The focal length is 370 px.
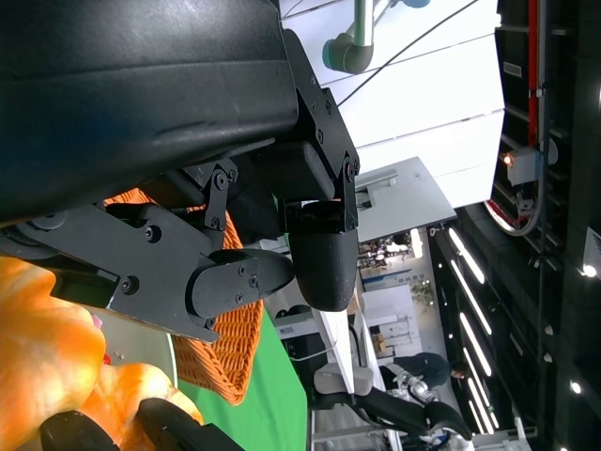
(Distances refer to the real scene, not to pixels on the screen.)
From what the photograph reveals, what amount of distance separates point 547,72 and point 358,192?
2.735 metres

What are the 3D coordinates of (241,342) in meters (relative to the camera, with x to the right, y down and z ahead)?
(-0.081, 0.146, 0.458)

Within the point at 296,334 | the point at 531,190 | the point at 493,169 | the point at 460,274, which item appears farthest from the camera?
the point at 460,274

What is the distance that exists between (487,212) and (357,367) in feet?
12.329

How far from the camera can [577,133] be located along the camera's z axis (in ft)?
10.014

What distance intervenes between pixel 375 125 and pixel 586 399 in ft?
13.258

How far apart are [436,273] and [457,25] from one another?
12.096 feet

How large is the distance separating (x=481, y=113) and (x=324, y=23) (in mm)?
896

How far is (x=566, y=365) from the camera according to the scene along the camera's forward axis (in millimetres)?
3987

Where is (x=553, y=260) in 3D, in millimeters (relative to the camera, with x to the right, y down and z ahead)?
(2675, 376, 3919)

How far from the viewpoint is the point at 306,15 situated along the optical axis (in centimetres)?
163.9

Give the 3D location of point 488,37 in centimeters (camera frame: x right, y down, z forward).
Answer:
(87.7, -90.8, 173.9)

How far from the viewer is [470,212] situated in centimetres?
480.4

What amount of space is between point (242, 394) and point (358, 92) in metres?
1.722

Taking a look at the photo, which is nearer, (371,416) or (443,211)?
(443,211)

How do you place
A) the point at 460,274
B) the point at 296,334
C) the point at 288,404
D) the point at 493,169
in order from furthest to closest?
1. the point at 460,274
2. the point at 493,169
3. the point at 296,334
4. the point at 288,404

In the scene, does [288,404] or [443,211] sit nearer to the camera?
[288,404]

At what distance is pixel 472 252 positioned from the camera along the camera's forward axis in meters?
4.795

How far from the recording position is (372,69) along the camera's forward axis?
70.84 inches

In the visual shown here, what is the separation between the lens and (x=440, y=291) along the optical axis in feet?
16.131

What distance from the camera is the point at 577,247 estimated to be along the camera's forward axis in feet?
11.229

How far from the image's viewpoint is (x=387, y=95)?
6.043ft

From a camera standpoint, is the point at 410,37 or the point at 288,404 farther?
the point at 410,37
